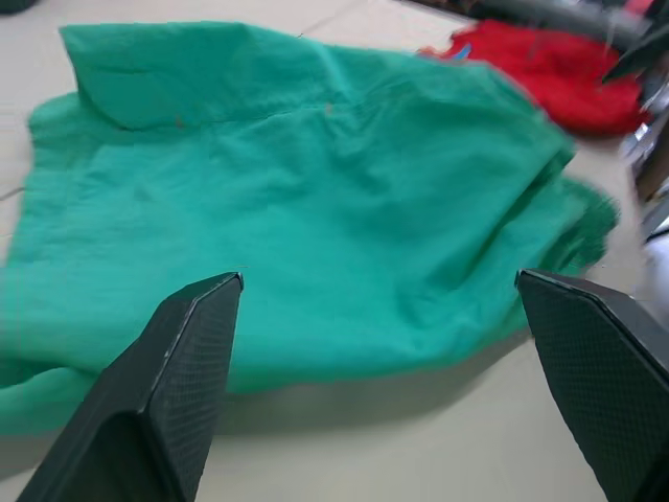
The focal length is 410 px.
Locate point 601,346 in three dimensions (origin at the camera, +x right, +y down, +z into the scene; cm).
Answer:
(4.5, 1.6, 6.8)

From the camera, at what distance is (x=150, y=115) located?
11.52 inches

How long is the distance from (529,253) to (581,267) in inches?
2.58

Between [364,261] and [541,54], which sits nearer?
[364,261]

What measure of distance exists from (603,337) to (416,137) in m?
0.21

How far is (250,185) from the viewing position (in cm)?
26.0

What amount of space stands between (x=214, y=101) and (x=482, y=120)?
18.4 cm

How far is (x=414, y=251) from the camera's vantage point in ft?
0.75

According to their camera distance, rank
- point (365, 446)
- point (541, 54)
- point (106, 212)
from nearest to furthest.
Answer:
point (365, 446) → point (106, 212) → point (541, 54)

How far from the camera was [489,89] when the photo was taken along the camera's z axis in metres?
0.25

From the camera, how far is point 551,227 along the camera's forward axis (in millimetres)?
226

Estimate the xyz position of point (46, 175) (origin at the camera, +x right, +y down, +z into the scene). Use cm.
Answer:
(-17.8, -4.7, 25.3)

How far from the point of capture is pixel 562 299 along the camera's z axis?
81 millimetres

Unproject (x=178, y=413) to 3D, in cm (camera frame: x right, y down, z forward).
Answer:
(-2.3, 2.4, 6.2)

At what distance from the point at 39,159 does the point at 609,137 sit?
1.659ft

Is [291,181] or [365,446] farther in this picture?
[291,181]

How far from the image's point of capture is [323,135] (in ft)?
0.91

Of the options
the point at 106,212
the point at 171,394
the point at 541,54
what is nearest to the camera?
the point at 171,394

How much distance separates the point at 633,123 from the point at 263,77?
38.8 centimetres

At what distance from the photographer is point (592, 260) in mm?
258

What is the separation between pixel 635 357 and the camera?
0.06 metres

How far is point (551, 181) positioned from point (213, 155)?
0.712 ft

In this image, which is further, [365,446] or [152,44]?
[152,44]
